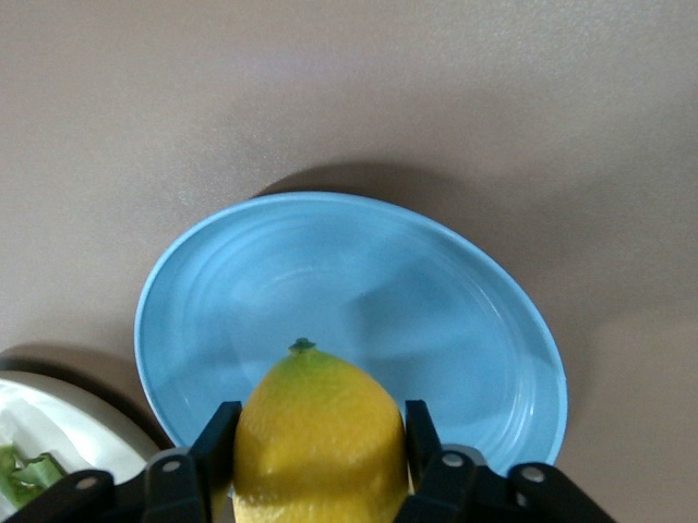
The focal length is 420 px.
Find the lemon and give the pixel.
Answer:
[316,442]

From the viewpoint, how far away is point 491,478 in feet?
0.36

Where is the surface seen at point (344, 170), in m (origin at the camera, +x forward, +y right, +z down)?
(0.181, -0.003, -0.040)

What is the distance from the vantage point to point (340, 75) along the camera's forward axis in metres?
0.17

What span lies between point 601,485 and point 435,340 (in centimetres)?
12.2

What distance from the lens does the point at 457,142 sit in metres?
0.17

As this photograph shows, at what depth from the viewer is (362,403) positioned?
0.420 feet

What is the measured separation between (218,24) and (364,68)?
0.207 ft

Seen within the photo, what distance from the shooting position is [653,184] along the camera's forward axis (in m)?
0.15

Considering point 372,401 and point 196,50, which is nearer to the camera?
point 372,401

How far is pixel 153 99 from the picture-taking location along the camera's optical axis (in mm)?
189

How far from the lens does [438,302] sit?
0.18 m

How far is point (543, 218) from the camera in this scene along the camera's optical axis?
0.17 m

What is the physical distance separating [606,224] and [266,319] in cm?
15.5

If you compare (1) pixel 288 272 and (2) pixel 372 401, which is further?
(1) pixel 288 272

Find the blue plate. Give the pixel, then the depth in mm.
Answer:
[436,283], 178 mm

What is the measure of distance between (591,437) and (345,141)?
0.601 ft

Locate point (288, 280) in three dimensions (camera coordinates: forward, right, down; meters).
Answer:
(0.196, -0.029, 0.008)

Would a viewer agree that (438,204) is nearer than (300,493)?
No
